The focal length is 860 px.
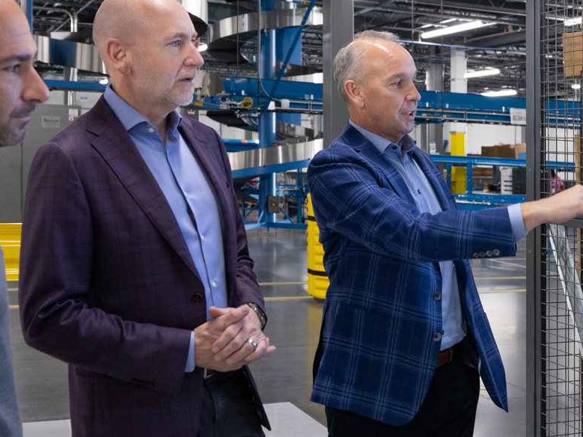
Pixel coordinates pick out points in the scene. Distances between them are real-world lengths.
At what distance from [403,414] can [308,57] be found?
79.4 ft

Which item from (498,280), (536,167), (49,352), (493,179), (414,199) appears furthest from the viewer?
(493,179)

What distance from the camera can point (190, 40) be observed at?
197 centimetres

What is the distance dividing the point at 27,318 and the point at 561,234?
1.89m

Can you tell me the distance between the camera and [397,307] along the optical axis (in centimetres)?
212

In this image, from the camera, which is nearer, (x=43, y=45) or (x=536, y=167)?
(x=536, y=167)

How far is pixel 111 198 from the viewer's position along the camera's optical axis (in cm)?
185

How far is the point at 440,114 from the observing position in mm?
19236

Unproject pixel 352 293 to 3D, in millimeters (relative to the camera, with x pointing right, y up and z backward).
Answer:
(158, -193, -2185)

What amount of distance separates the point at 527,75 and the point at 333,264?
1.13m

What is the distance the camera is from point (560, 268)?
2983 millimetres

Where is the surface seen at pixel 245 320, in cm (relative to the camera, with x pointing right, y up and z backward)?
(-9, -22, -183)

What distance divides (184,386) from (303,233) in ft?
68.3

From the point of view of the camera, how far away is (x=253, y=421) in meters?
2.01

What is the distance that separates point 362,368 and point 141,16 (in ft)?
3.17

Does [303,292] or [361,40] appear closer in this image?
[361,40]

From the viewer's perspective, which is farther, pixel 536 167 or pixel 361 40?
pixel 536 167

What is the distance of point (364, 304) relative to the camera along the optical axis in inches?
85.0

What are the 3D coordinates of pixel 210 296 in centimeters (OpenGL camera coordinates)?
(-18, -18, -197)

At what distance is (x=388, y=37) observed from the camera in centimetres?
230

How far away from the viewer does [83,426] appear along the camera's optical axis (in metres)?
1.88

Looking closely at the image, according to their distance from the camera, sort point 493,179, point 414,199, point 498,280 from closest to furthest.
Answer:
point 414,199, point 498,280, point 493,179

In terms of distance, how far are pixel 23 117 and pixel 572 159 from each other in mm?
2215
